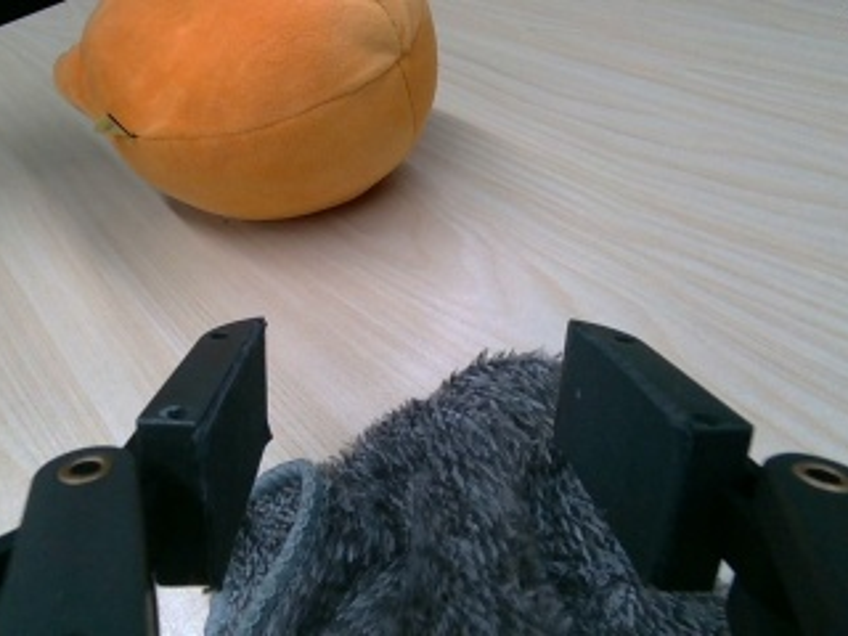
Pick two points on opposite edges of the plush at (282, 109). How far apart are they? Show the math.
Actual size ~ 13.5 cm
Opposite edges: (80, 109), (427, 109)
Size in the image = 427 - 80 = 347 px
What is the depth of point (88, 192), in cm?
29.6
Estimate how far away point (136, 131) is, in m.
0.207
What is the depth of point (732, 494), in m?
0.067
